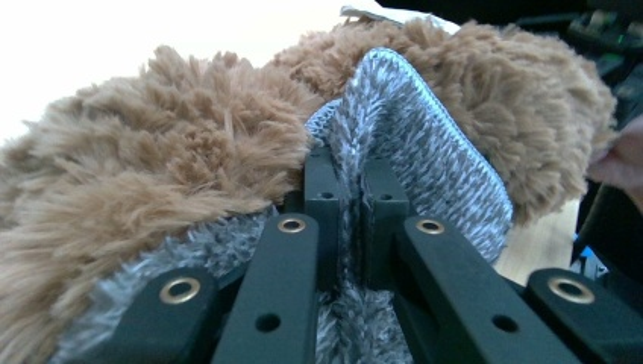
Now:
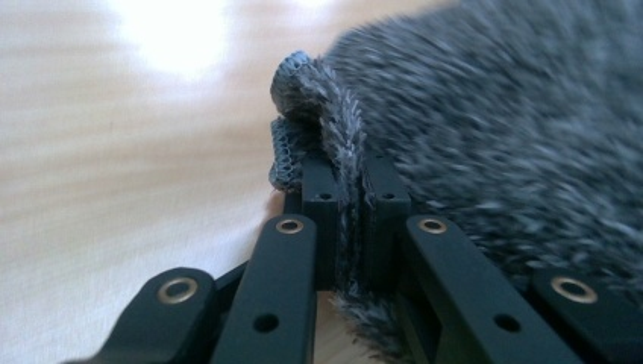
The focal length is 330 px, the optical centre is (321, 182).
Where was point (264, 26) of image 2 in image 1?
out of view
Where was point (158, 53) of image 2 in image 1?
out of view
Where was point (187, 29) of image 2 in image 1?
out of view
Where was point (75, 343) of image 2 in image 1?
out of view
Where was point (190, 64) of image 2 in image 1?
out of view
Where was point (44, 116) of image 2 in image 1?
out of view
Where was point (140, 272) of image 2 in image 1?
out of view
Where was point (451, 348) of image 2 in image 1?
on the gripper
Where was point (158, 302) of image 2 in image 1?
on the gripper
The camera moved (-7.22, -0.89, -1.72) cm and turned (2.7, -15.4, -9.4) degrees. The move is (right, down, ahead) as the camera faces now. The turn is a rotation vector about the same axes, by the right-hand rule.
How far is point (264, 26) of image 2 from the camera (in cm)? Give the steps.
In image 1: out of view, so can't triangulate
Depth ≈ 29.1 cm
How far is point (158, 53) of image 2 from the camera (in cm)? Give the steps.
In image 1: out of view, so can't triangulate
Depth ≈ 23.6 cm
